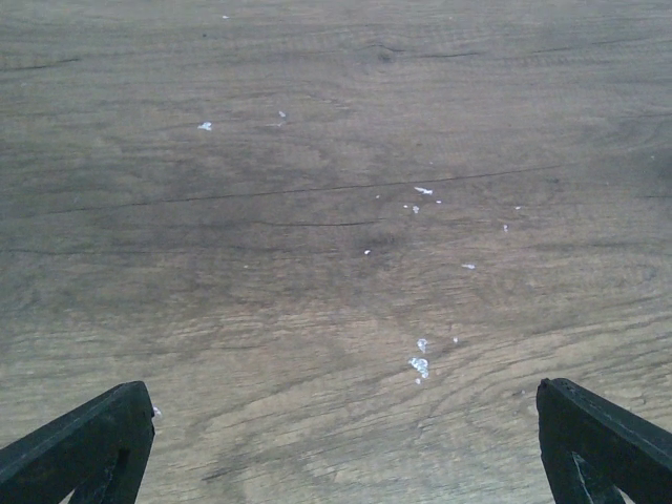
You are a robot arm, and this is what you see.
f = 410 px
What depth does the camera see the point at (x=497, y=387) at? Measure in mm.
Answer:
Roughly 284 millimetres
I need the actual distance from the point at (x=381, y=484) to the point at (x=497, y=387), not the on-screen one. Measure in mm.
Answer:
Roughly 102 millimetres
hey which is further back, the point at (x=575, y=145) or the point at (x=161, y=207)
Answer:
The point at (x=575, y=145)
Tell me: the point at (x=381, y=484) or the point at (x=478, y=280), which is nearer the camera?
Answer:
The point at (x=381, y=484)
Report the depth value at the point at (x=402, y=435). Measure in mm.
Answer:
Roughly 265 millimetres
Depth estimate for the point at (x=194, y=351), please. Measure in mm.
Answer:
Roughly 267 millimetres
